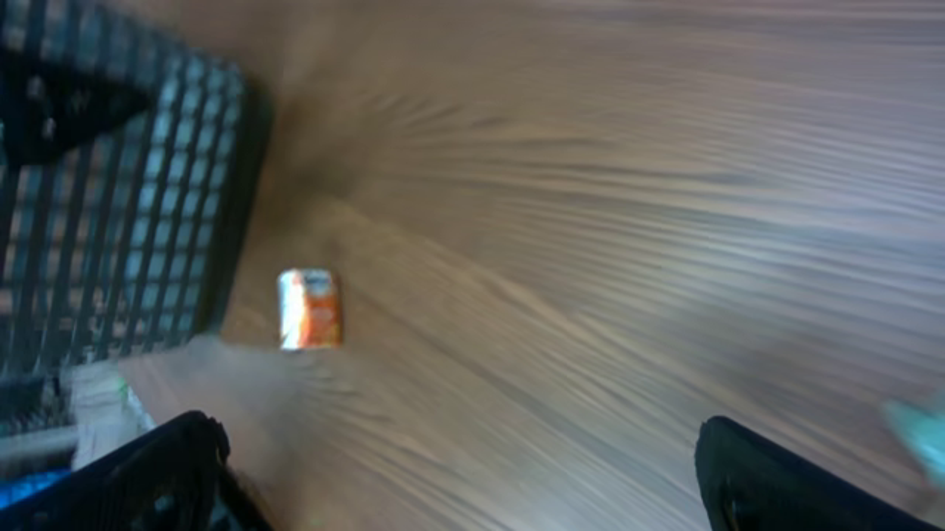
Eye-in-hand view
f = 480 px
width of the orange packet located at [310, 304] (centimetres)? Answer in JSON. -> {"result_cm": 5.3}
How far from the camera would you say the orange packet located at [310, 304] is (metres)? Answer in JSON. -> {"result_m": 0.447}
